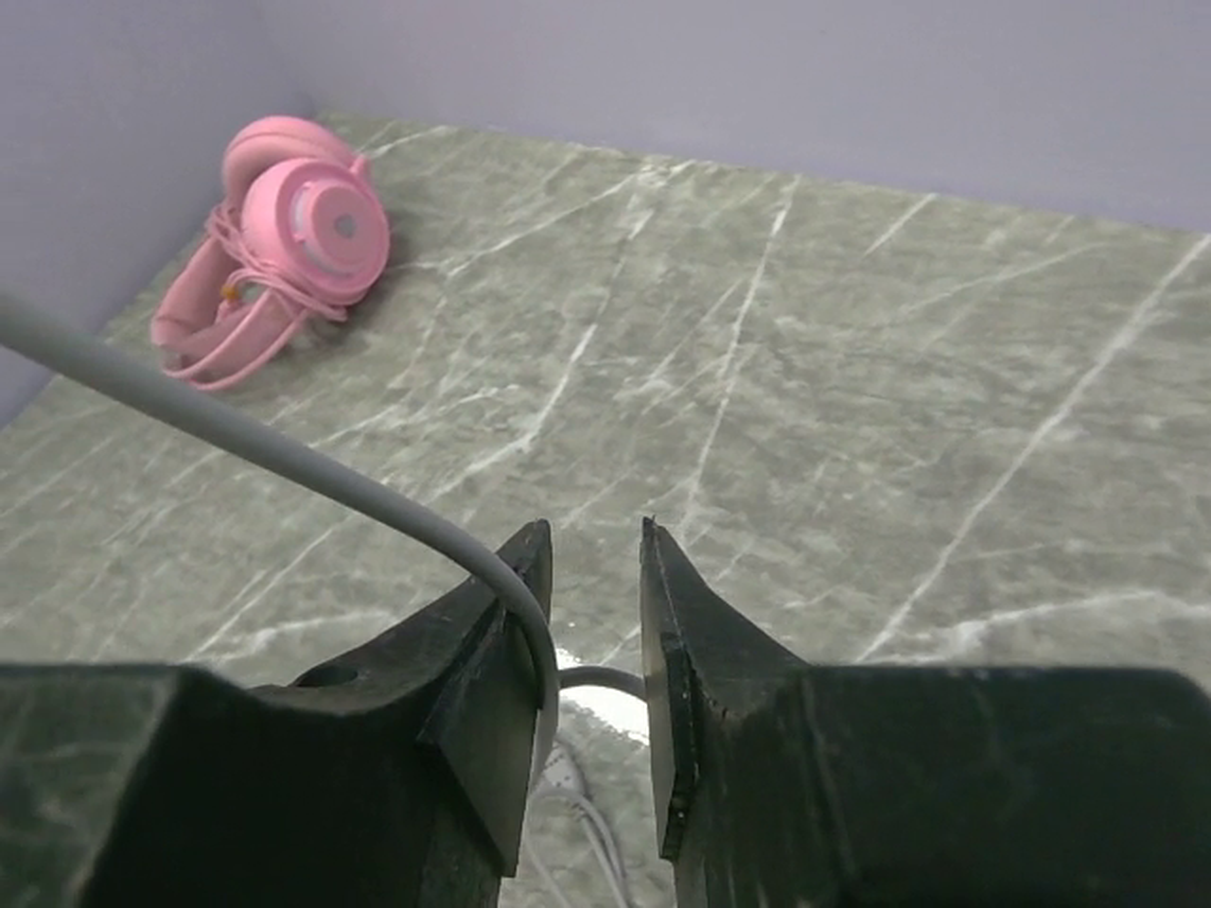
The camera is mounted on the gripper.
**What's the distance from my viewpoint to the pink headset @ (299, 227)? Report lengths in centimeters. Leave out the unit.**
51

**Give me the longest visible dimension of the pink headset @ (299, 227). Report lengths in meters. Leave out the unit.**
0.21

